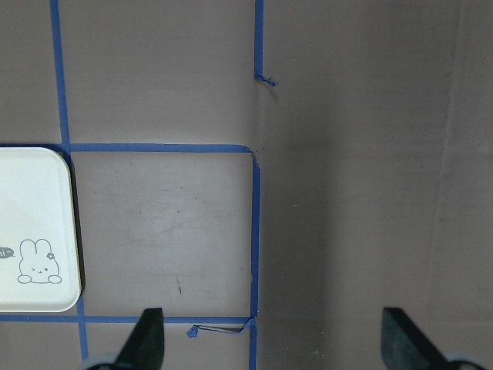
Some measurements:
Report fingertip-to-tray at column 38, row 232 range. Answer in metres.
0.424m

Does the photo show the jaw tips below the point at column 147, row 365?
no

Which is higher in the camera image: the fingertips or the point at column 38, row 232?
the point at column 38, row 232

